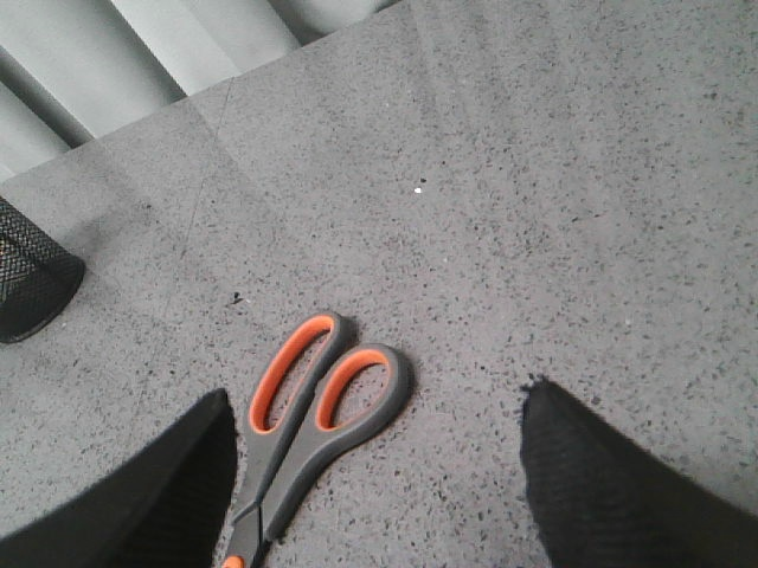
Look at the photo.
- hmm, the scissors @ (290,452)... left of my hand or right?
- Left.
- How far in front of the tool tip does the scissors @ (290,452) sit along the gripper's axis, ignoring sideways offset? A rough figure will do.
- Approximately 11 centimeters.
